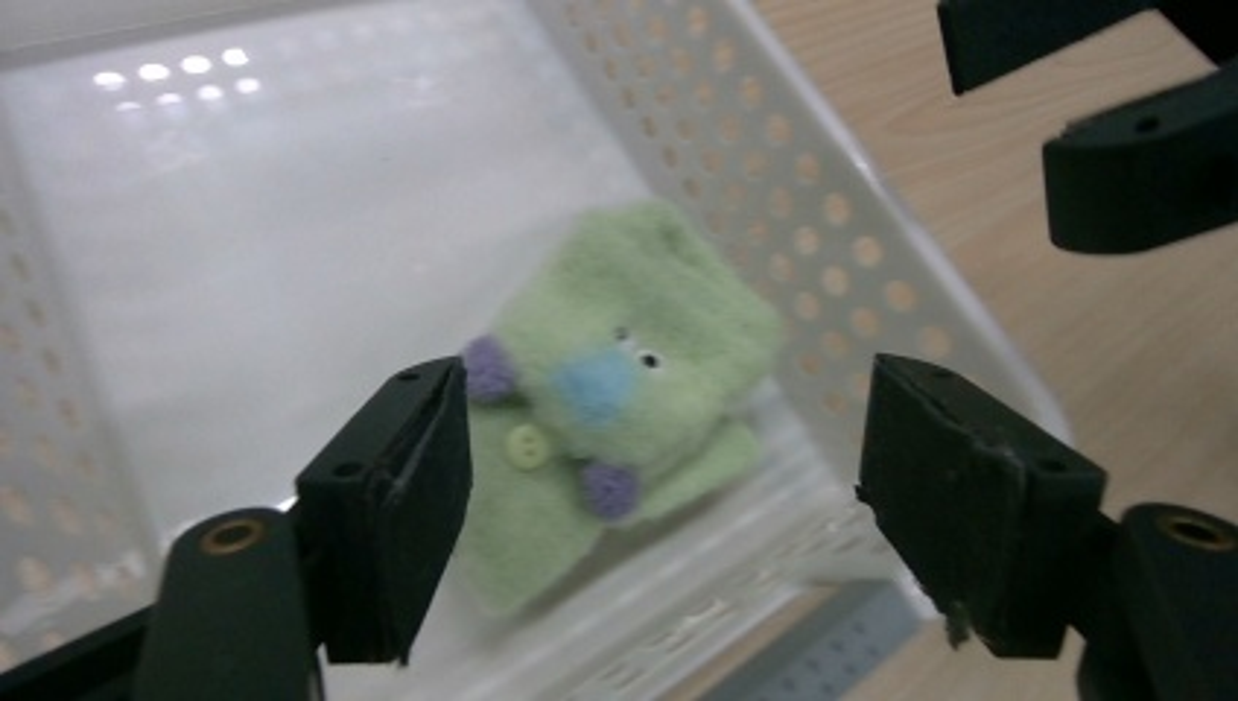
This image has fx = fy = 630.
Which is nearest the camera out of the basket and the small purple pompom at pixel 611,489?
The small purple pompom
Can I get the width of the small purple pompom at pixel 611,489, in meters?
0.013 m
